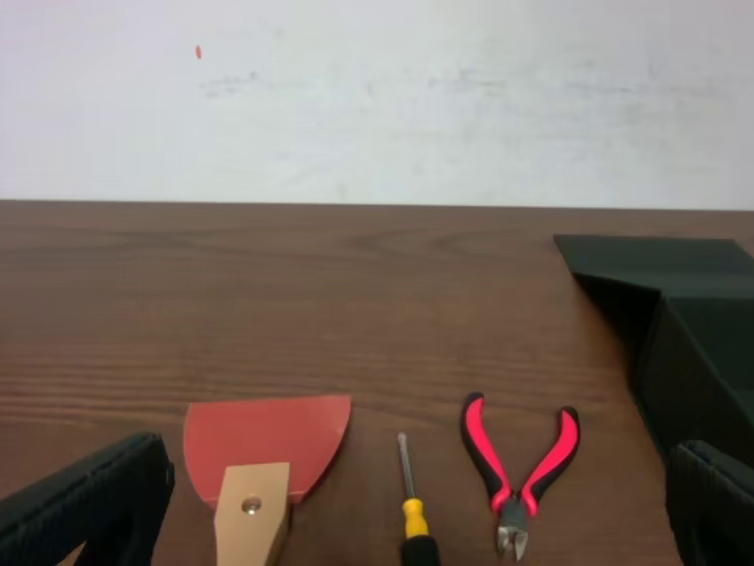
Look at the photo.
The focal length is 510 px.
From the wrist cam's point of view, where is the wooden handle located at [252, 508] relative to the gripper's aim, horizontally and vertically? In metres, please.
0.09 to the left, 0.14 down
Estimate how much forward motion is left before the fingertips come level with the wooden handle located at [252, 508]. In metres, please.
0.11
